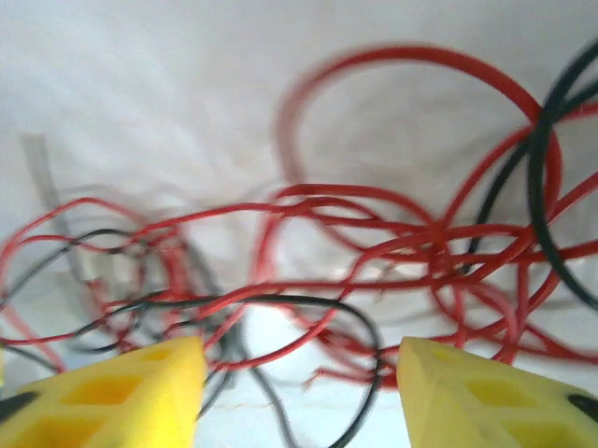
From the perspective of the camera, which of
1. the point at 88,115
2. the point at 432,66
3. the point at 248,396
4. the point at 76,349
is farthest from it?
the point at 76,349

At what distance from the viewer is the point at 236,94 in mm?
145

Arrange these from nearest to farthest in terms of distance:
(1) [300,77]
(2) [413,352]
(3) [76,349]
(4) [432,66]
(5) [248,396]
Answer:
(2) [413,352], (4) [432,66], (1) [300,77], (5) [248,396], (3) [76,349]

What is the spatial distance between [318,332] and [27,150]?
220 millimetres

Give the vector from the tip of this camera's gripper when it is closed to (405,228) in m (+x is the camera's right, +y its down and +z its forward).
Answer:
(0.037, -0.032, 0.036)

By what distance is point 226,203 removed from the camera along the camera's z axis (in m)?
0.17

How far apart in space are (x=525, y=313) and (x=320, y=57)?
0.358 feet

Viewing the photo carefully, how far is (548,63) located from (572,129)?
0.062 feet

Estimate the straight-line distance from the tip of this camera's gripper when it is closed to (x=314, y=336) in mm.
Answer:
76

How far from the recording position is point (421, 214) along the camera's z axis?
126 mm

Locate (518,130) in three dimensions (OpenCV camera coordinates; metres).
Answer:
(0.064, -0.027, 0.105)

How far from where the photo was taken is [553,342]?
4.72 inches

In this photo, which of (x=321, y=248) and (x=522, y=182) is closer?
(x=522, y=182)

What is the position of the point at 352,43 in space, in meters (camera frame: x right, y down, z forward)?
(0.018, -0.058, 0.118)

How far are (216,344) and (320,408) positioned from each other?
0.07m

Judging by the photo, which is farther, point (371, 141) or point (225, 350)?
point (225, 350)

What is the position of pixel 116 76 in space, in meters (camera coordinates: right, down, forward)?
(-0.086, -0.070, 0.173)

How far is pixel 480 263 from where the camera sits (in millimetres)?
115

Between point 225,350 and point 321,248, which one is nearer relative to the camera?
point 321,248

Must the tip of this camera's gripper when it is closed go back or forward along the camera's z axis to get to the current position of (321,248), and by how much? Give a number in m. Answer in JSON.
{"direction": "forward", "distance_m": 0.060}

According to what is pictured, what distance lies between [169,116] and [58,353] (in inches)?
11.68

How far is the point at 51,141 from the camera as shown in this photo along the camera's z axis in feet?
0.72

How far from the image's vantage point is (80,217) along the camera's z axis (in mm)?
235

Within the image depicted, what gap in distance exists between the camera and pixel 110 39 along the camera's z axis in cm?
16.6

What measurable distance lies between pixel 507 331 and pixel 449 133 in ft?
0.23

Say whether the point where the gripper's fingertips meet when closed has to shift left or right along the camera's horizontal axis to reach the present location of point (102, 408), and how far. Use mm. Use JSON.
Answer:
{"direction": "left", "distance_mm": 33}

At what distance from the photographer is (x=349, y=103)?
0.12 meters
